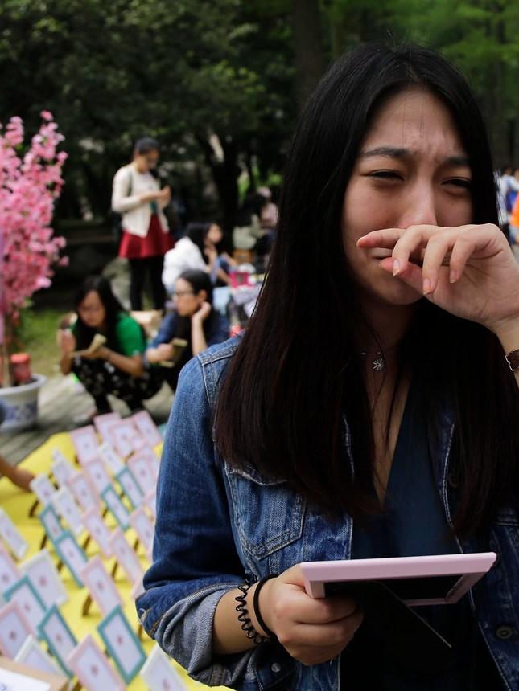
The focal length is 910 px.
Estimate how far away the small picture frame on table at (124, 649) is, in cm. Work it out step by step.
Opposite edges: (105, 616), (138, 673)
Actual size ≈ 21.7 cm
Size in pixels = √((138 − 105)² + (673 − 616)²) = 66 px
Distance = focal length × actual size / size in pixels = 910 × 21.7 / 66 = 299.2 cm
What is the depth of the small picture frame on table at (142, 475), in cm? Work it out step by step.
Opposite edges: (131, 455), (154, 494)
Actual size ≈ 23.6 cm
Size in pixels = √((154 − 131)² + (494 − 455)²) = 45 px
Distance = focal length × actual size / size in pixels = 910 × 23.6 / 45 = 477.2 cm
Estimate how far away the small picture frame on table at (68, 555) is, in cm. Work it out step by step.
Opposite edges: (54, 540), (83, 584)
Actual size ≈ 22.1 cm
Size in pixels = √((83 − 54)² + (584 − 540)²) = 53 px
Distance = focal length × actual size / size in pixels = 910 × 22.1 / 53 = 379.5 cm
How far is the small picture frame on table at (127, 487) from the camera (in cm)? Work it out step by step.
Opposite edges: (120, 469), (141, 505)
Actual size ≈ 20.8 cm
Size in pixels = √((141 − 120)² + (505 − 469)²) = 42 px
Distance = focal length × actual size / size in pixels = 910 × 20.8 / 42 = 450.7 cm
